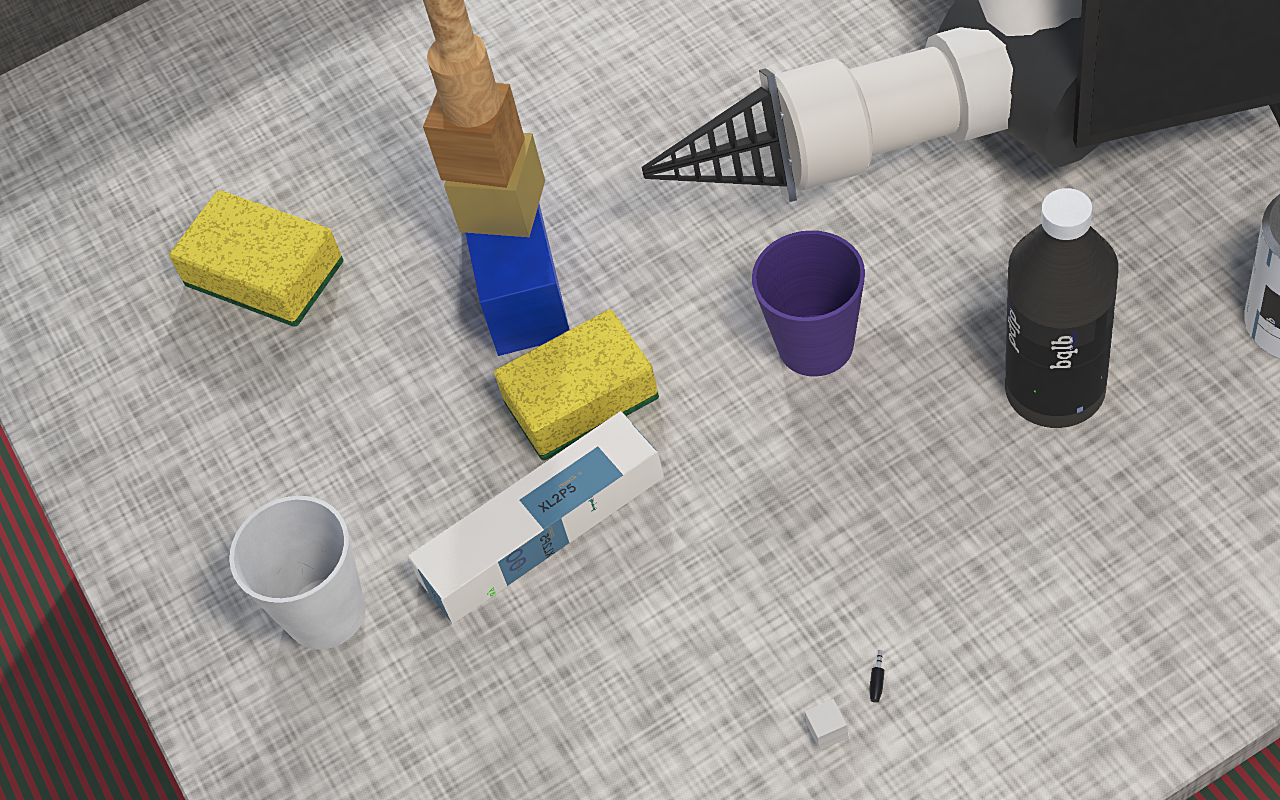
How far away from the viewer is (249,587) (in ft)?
4.248

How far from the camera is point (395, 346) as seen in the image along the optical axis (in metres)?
1.482

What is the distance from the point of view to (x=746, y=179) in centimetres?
140.9

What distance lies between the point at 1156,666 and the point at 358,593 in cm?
51.8

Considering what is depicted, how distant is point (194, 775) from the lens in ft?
4.297

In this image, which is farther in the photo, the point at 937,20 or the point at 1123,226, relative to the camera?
the point at 937,20

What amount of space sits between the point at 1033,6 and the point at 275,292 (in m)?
0.579

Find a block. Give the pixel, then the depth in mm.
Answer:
(476, 145), 1362 mm

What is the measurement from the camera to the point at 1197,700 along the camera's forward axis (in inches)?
49.01

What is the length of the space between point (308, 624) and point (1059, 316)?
521 millimetres

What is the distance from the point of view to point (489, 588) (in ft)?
4.408

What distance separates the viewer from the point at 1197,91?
1.379 meters

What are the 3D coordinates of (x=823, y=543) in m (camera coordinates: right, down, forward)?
(0.123, 0.096, 1.342)

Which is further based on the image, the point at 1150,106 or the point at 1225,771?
the point at 1150,106

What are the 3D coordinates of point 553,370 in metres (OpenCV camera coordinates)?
(-0.060, -0.021, 1.400)

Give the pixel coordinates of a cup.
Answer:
(296, 564)

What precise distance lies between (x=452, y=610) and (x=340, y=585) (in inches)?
3.28

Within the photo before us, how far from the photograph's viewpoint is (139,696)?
134.8 centimetres

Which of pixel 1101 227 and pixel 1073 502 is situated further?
pixel 1101 227
